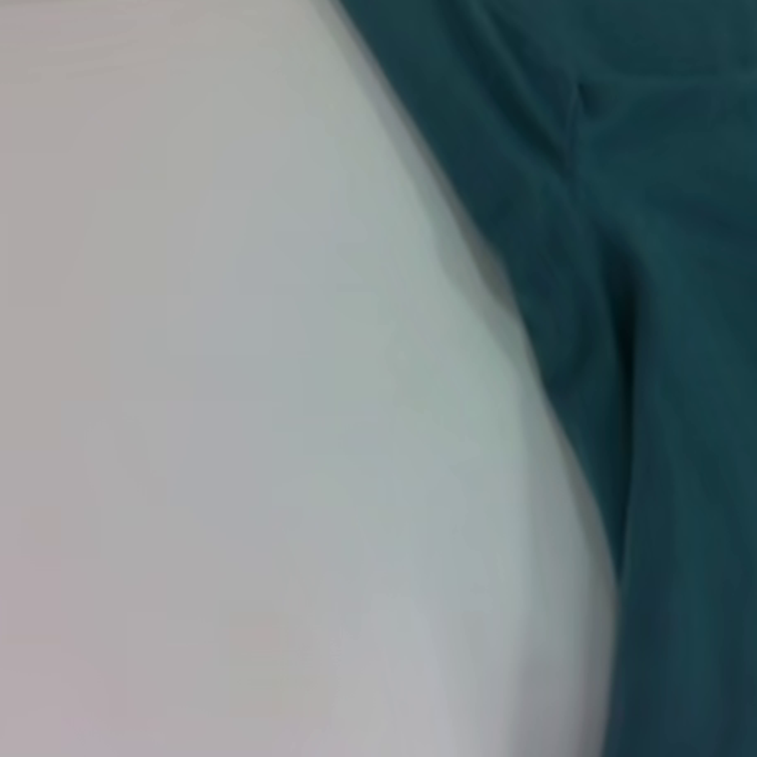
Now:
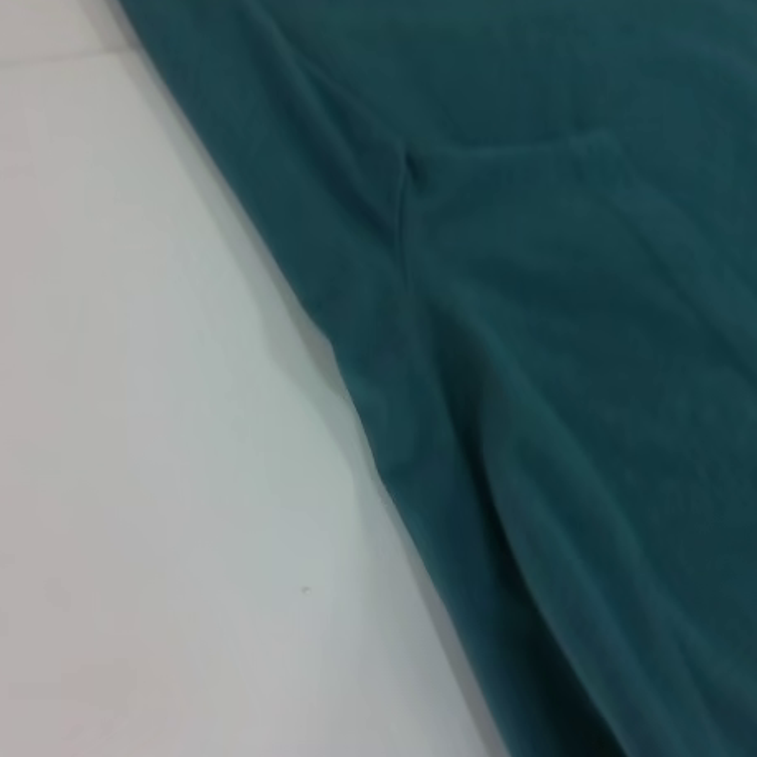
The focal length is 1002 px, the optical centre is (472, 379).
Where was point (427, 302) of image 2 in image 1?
[594, 222]
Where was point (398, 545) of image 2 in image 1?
[560, 447]
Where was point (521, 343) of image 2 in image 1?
[685, 268]
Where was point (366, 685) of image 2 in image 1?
[528, 573]
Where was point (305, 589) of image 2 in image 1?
[472, 479]
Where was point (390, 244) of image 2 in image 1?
[559, 164]
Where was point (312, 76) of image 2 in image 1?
[488, 0]
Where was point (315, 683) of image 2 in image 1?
[480, 566]
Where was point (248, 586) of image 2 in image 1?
[419, 471]
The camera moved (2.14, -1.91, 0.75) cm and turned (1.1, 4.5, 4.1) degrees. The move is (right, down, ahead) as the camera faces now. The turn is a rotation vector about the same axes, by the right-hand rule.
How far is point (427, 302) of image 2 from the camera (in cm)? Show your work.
Same point in image 1: (594, 222)
Lens distortion: small
Corrected for the turn = (594, 222) rotated by (-1.1, -4.5, -4.1) degrees = (504, 237)
Parallax in x = 504 - 427 = 77 px
Pixels from centre = 504 - 472 = 32 px
Depth = (focal length * move right - pixels from centre * move ahead) / parallax = (1002 * 2.14 - 32 * 0.75) / 77 = (2144.28 - 24) / 77 = 2120.28 / 77 = 27.5 cm
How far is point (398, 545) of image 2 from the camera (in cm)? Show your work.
Same point in image 1: (560, 447)
Lens distortion: small
Corrected for the turn = (560, 447) rotated by (-1.1, -4.5, -4.1) degrees = (487, 462)
Parallax in x = 487 - 398 = 89 px
Pixels from centre = 487 - 472 = 15 px
Depth = (focal length * move right - pixels from centre * move ahead) / parallax = (1002 * 2.14 - 15 * 0.75) / 89 = (2144.28 - 11.25) / 89 = 2133.03 / 89 = 24.0 cm
